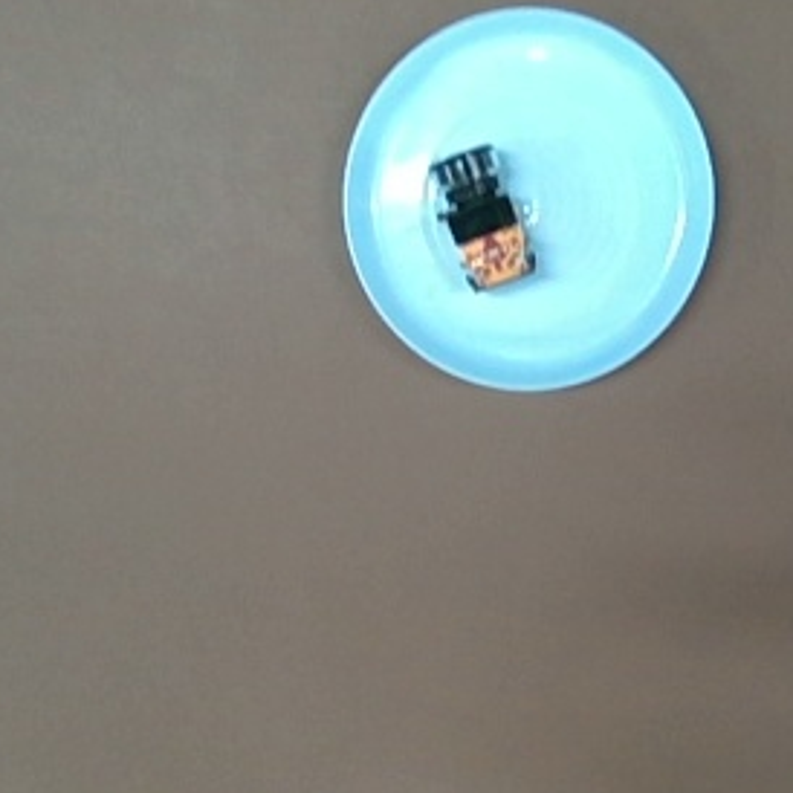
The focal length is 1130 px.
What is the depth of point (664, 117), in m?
0.56
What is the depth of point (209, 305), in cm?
59.8
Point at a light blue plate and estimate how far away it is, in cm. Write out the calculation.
Pixel: (588, 123)
Opposite edges: (529, 10), (529, 389)
Span in the image = 389 - 10 = 379 px
Physical span ≈ 18.7 cm
Distance from the camera = focal length · physical span / span in the image = 1130 · 18.7 / 379 = 55.8 cm
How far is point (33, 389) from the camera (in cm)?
61.1
